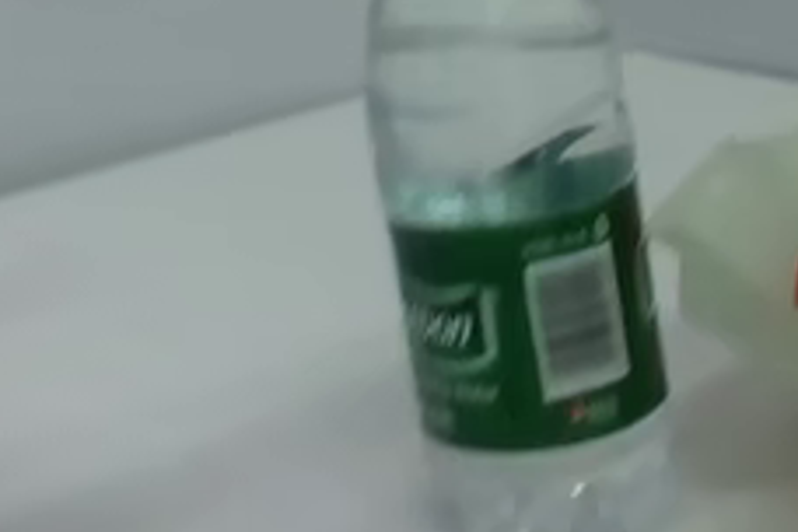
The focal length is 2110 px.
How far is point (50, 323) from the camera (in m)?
0.722
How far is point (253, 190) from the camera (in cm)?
84.8
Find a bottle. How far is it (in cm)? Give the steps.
Location: (498, 113)
Endpoints: (384, 188), (632, 147)
Span in the image = √((632 - 384)² + (188 - 147)²) = 251 px
Physical span ≈ 5.7 cm
Distance from the camera = focal length · physical span / span in the image = 2110 · 5.7 / 251 = 47.9 cm
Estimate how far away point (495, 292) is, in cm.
46.9
